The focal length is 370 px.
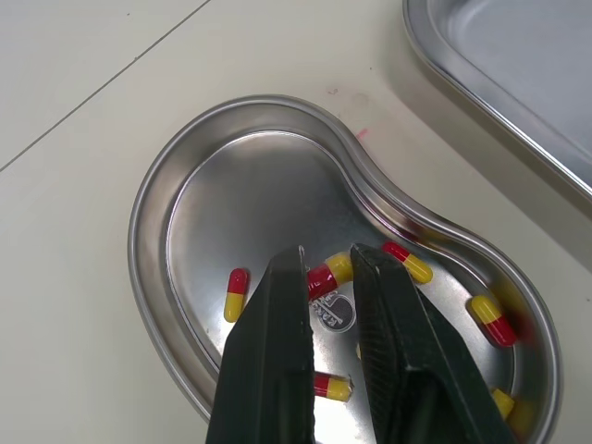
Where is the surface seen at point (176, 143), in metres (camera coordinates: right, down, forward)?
(-0.054, -0.035, 0.162)

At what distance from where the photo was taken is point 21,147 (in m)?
0.219

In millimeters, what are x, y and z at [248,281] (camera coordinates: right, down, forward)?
(-21, 25, 155)

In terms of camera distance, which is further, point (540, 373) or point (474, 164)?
point (474, 164)

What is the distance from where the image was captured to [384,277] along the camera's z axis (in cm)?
7.5

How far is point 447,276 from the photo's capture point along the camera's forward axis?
137mm

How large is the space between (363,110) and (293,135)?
0.122ft

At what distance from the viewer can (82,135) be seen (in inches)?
8.32

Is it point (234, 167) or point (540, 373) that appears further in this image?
point (234, 167)

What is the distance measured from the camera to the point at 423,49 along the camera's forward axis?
15.2cm

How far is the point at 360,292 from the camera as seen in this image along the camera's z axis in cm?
8.9

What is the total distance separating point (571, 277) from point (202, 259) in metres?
0.153

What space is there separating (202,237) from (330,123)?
76 millimetres

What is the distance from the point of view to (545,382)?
0.383 feet

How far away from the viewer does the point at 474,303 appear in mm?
132

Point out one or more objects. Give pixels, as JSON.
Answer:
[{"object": "red-yellow capsule", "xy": [329, 274]}]

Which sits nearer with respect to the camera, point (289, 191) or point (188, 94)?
point (289, 191)

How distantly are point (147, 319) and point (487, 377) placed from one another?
0.133 metres
